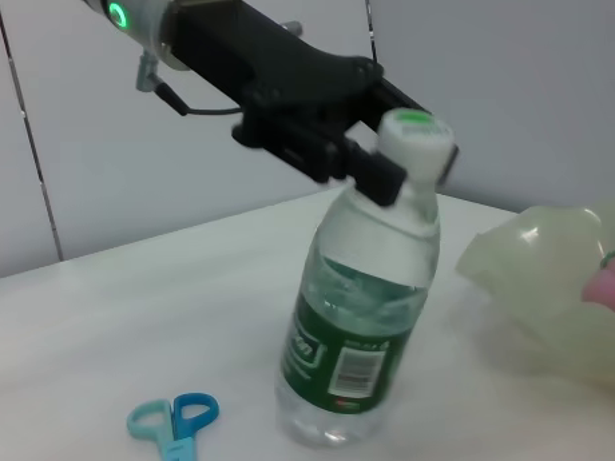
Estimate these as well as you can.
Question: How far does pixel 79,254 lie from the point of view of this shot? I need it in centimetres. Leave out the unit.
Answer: 88.6

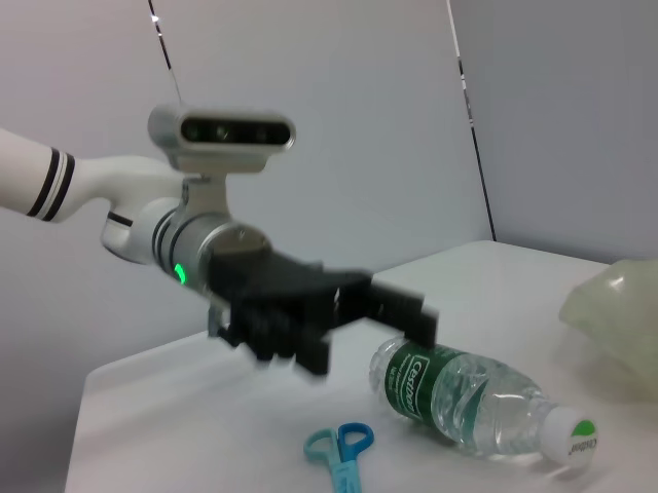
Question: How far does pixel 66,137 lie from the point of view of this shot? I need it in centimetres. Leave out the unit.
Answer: 79.6

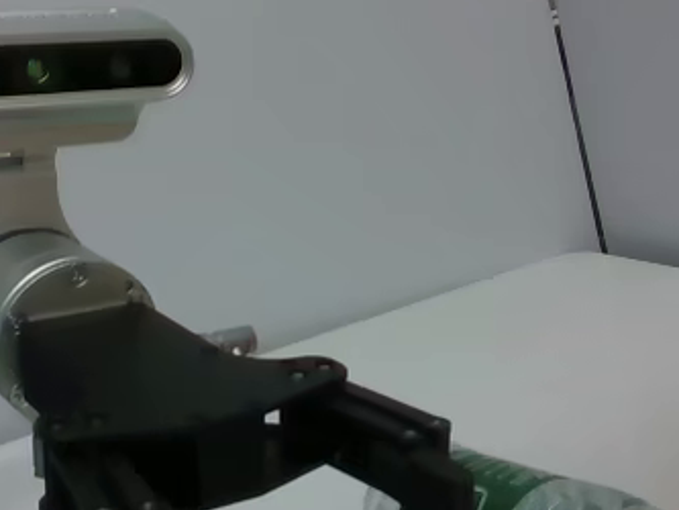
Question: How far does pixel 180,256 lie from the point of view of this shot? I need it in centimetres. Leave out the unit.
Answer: 88.9

